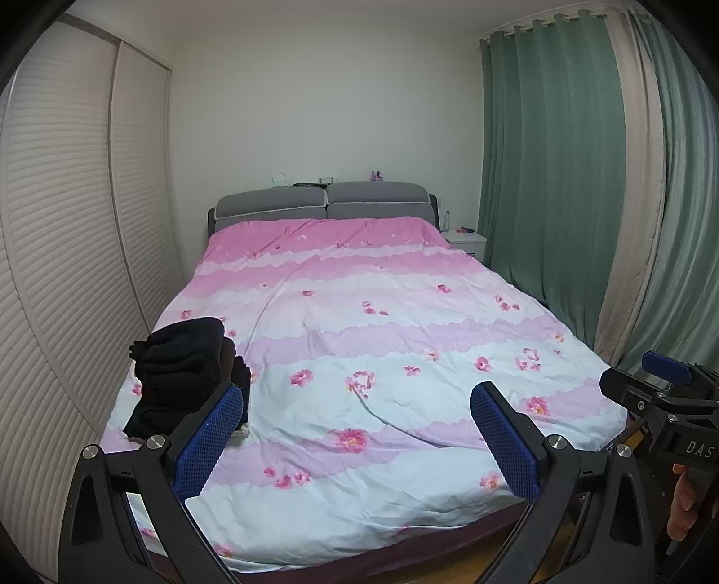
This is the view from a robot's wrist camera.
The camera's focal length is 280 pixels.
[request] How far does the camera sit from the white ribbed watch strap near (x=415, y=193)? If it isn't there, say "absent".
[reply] absent
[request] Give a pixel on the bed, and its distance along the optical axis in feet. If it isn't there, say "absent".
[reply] (x=382, y=351), 2.8 feet
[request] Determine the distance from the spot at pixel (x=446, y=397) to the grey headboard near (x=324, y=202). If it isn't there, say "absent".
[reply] The distance from the spot at pixel (x=446, y=397) to the grey headboard near (x=324, y=202) is 6.0 feet.
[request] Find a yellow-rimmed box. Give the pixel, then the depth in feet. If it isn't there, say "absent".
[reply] absent
